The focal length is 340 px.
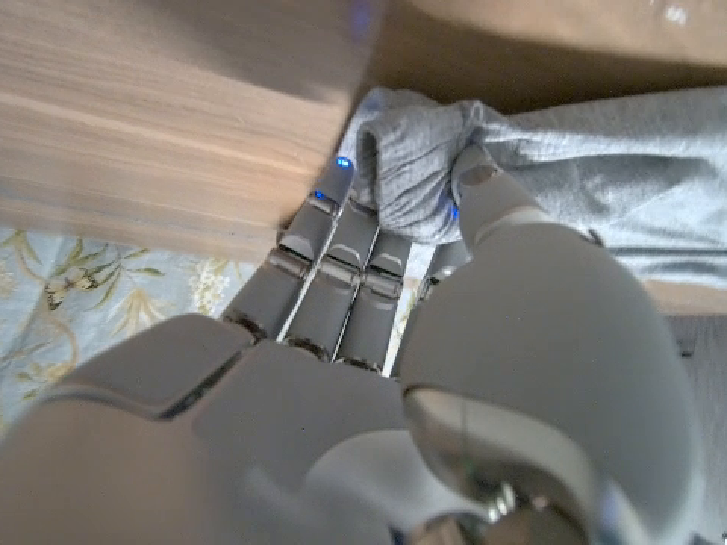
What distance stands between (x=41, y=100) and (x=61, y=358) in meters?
0.609

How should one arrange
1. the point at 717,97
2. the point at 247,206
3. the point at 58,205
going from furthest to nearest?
1. the point at 58,205
2. the point at 247,206
3. the point at 717,97

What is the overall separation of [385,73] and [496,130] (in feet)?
0.174

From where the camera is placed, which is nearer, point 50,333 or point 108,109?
point 108,109

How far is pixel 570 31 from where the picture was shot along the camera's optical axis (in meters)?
0.113

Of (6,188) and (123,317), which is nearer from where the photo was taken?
(6,188)

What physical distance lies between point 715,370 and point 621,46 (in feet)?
7.331

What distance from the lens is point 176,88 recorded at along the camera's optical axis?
17.2cm

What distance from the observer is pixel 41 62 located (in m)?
0.168

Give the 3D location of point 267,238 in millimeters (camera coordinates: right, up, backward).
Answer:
(-130, 43, -475)

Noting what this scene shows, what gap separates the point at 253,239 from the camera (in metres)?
0.495

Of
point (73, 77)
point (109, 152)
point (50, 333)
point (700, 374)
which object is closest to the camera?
point (73, 77)

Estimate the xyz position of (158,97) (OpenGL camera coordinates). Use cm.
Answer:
(-10.3, 8.2, -18.1)

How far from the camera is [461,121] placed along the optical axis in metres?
0.119

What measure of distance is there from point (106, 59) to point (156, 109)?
33 mm

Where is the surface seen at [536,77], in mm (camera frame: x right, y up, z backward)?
(69, 71, -132)

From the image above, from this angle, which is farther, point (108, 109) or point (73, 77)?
point (108, 109)

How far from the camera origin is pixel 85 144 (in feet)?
0.820

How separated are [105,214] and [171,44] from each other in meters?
0.385

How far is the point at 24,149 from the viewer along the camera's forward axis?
27.1 centimetres

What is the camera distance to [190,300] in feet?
2.278

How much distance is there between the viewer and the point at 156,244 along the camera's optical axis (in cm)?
62.3

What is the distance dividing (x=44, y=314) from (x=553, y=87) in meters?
0.827
